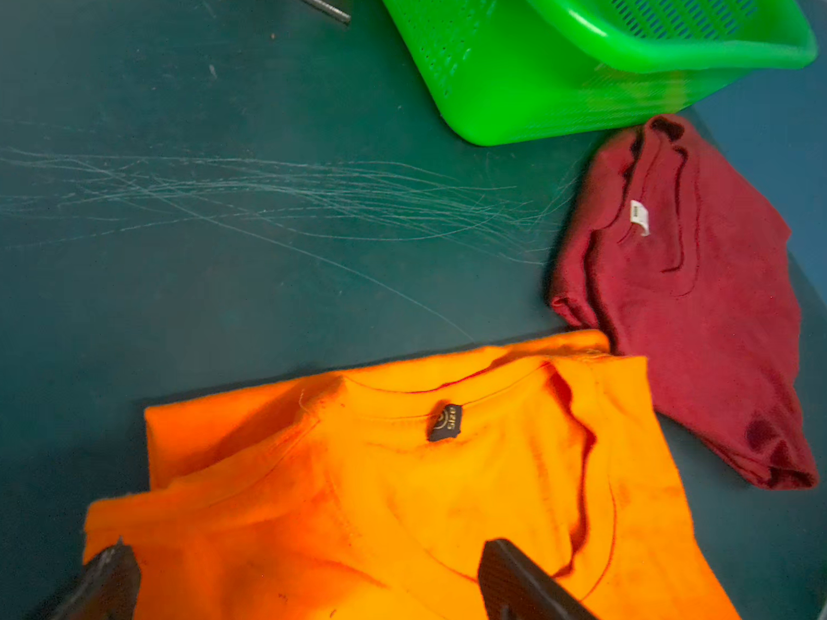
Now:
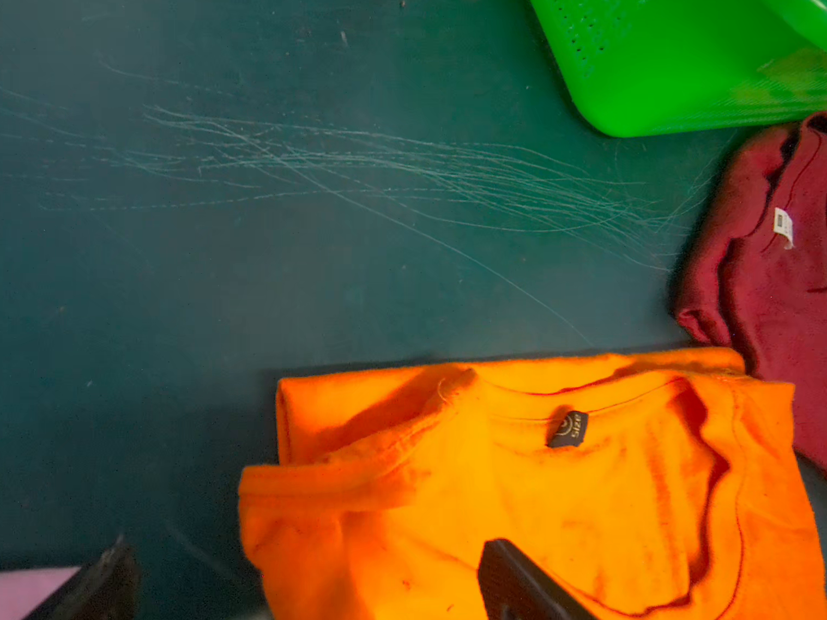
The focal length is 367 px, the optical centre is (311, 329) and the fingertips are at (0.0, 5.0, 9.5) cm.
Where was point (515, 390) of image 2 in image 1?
[395, 391]
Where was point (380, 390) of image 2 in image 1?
[253, 407]
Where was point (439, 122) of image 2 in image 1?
[313, 145]
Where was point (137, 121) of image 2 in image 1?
out of view
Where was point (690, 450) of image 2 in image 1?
[565, 427]
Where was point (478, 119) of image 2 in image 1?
[352, 139]
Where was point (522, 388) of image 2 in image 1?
[402, 388]
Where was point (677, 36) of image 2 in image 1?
[508, 58]
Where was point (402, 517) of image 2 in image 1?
[271, 530]
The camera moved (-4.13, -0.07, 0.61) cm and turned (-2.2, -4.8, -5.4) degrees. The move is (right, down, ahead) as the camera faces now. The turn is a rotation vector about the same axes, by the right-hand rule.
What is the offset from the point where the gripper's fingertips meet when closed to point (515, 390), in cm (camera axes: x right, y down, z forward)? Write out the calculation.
In image 1: (395, 391)
Lens distortion: small
Corrected for the turn = (395, 391) rotated by (2.2, 4.8, 5.4) degrees = (422, 387)
Disparity in x = 422 - 515 = -93 px
Pixels from centre = 422 - 311 = 111 px
Depth = (focal length * move right - pixels from centre * move ahead) / disparity = (367 * (-4.13) - 111 * 0.61) / (-93) = (-1515.71 - 67.71) / (-93) = -1583.42 / (-93) = 17.0 cm
Right of the camera ≈ 9.4 cm
Down from the camera ≈ 2.6 cm
From the fingertips = (right, down, depth) - fingertips = (9.4, 2.6, 17.0) - (0.0, 5.0, 9.5) = (9.4, -2.4, 7.5) cm
If I closed now, would that point be between the fingertips? no
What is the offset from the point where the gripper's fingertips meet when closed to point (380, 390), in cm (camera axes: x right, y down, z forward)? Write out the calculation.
In image 1: (253, 407)
Lens distortion: small
Corrected for the turn = (253, 407) rotated by (2.2, 4.8, 5.4) degrees = (278, 387)
Disparity in x = 278 - 380 = -102 px
Pixels from centre = 278 - 311 = -33 px
Depth = (focal length * move right - pixels from centre * move ahead) / disparity = (367 * (-4.13) - (-33) * 0.61) / (-102) = (-1515.71 - (-20.13)) / (-102) = -1495.58 / (-102) = 14.7 cm
Right of the camera = (x - centre x) * depth / focal length = (380 - 311) * 14.7 / 367 = 2.8 cm
Down from the camera = (y - centre y) * depth / focal length = (390 - 329) * 14.7 / 367 = 2.4 cm
From the fingertips = (right, down, depth) - fingertips = (2.8, 2.4, 14.7) - (0.0, 5.0, 9.5) = (2.8, -2.6, 5.2) cm
If I closed now, would that point be between the fingertips? no
